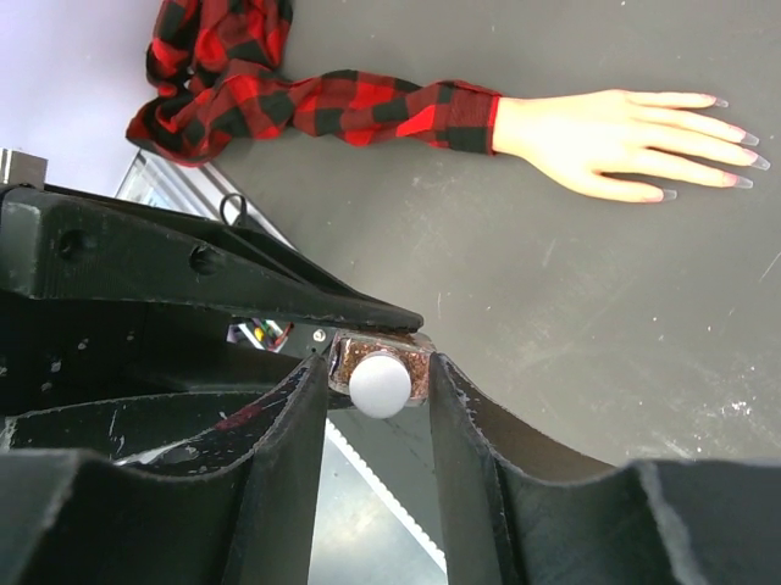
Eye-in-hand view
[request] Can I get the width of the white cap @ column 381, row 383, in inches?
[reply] Somewhere near 0.7in.
